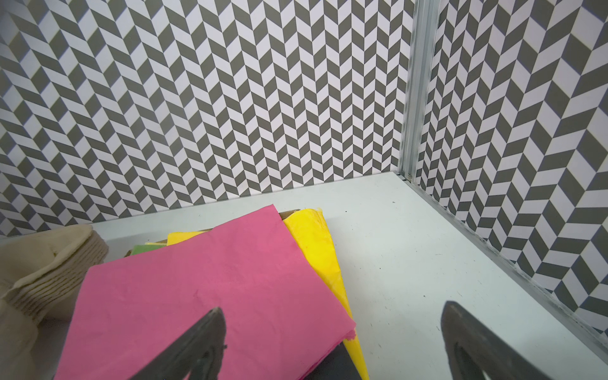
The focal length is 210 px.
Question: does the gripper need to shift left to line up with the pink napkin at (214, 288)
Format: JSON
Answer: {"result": true}

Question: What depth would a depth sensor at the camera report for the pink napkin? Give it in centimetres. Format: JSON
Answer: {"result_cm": 20.4}

